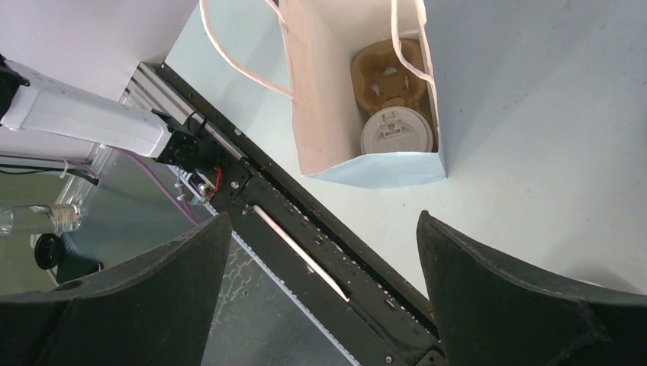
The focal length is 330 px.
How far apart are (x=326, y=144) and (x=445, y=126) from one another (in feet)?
0.792

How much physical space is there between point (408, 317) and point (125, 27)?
2.560 ft

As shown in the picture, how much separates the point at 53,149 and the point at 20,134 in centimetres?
6.8

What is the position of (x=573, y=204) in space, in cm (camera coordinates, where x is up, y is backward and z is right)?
(-2.8, -42.6, 32.4)

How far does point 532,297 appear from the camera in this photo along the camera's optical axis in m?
0.066

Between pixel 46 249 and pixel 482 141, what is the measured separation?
100.8 cm

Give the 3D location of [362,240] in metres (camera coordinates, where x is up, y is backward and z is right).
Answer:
(-0.093, -0.533, 0.058)

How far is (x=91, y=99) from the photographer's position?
0.401 meters

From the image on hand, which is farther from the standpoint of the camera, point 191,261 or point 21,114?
point 21,114

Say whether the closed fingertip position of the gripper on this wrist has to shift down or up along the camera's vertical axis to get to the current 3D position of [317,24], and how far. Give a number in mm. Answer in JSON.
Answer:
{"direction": "up", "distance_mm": 201}

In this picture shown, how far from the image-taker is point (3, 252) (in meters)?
0.872

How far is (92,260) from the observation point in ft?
2.545

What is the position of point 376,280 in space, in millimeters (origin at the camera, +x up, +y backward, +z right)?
(-154, -522, 80)

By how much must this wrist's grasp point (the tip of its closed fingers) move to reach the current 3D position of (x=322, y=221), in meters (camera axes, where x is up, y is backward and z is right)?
(-0.049, -0.414, -0.005)

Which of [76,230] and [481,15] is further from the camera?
[76,230]

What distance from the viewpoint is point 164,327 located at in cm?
8.7

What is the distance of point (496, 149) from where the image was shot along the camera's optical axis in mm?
464

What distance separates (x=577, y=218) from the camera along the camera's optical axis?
0.424 metres

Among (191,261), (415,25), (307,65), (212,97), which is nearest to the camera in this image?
(191,261)

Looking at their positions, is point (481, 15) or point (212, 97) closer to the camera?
point (481, 15)

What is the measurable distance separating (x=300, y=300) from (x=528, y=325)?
0.532m

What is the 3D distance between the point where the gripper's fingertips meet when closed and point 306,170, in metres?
0.138

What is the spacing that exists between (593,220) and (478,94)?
0.223m

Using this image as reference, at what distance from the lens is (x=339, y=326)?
53.3 cm

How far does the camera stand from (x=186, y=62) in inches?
27.45

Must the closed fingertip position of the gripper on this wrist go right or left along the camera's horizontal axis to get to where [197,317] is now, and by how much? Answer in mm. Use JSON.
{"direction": "left", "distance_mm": 41}

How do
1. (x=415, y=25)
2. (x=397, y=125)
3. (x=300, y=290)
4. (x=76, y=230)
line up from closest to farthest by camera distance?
(x=397, y=125)
(x=415, y=25)
(x=300, y=290)
(x=76, y=230)
